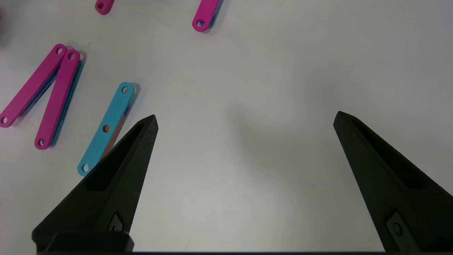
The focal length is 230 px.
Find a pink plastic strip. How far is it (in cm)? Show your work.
Pixel: (69, 64)
Edges: (40, 149), (74, 50)
Size in pixels = √((74 - 40)² + (149 - 50)²) = 105 px
Physical size ≈ 12.8 cm
Depth = focal length · physical size / size in pixels = 230 · 12.8 / 105 = 28.0 cm
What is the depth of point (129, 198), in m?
0.089
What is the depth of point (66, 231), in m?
0.063
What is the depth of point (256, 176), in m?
0.243
